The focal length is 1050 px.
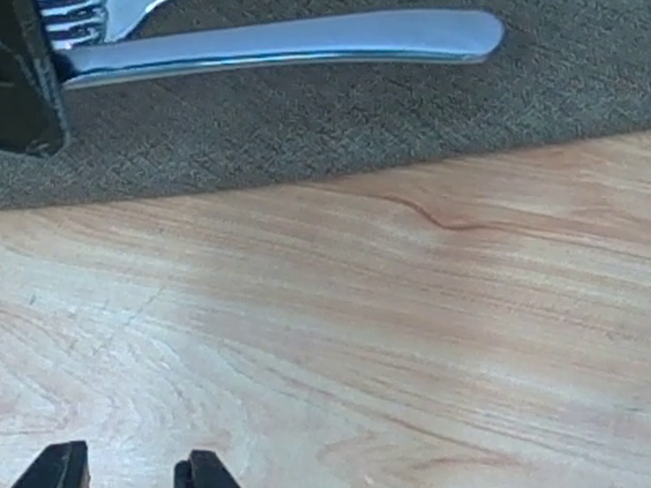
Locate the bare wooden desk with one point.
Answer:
[616, 423]

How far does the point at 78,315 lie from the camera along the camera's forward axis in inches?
12.61

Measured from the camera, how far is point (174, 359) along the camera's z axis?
314 mm

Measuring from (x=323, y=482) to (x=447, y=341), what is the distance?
0.175 feet

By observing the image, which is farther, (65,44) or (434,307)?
(65,44)

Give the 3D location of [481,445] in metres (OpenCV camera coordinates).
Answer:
(0.042, 0.056, 0.300)

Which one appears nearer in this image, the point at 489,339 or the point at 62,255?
the point at 489,339

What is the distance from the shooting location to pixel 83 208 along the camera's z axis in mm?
326

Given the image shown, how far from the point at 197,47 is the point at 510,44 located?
8.9 cm

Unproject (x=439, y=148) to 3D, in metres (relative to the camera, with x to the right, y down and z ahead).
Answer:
(0.030, -0.026, 0.309)

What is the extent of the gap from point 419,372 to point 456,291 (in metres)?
0.03

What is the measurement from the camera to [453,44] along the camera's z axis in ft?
1.01

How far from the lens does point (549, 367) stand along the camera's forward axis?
0.987 ft

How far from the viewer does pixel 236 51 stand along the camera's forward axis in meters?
0.31

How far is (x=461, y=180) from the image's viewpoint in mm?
313

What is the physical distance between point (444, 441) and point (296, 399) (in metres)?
0.04

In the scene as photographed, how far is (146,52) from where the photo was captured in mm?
319
